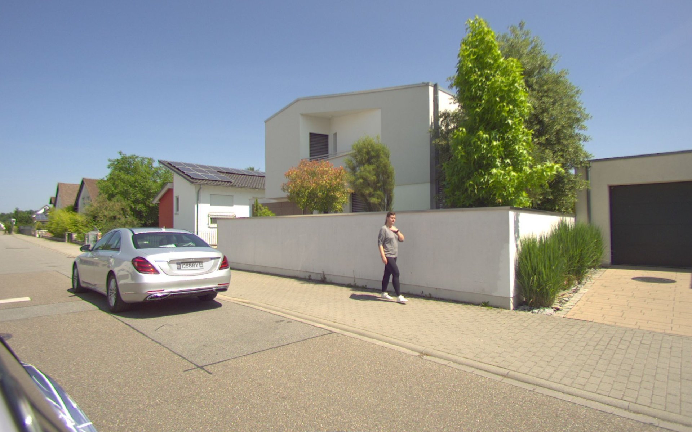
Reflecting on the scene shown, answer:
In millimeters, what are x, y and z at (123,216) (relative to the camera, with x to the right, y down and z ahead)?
(-20947, 147, 34696)

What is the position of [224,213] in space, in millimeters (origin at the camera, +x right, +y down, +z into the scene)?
(-8268, -106, 25602)

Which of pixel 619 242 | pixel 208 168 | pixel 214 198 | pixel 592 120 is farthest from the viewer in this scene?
pixel 208 168

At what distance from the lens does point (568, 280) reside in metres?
6.14

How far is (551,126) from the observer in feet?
31.4

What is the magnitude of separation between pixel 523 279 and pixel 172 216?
83.4 feet

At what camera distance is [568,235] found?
26.3ft

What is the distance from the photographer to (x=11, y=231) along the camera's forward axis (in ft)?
258

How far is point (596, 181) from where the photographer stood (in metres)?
10.3

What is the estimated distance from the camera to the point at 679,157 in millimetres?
9074

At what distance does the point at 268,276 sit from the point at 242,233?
87.7 inches

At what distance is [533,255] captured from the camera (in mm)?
6350

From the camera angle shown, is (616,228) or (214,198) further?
(214,198)

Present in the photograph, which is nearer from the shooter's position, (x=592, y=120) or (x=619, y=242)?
(x=592, y=120)

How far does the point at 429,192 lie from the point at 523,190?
5547 millimetres

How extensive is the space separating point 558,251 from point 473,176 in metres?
1.96

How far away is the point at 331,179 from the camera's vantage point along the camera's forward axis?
456 inches

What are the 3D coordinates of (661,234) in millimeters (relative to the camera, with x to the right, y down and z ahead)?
(8593, 526, 9626)

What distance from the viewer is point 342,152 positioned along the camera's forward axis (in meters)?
16.3

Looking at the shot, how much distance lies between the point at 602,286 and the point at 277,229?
328 inches

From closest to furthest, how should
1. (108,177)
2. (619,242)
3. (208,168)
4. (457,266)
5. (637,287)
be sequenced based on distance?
(457,266)
(637,287)
(619,242)
(208,168)
(108,177)

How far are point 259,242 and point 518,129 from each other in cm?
801
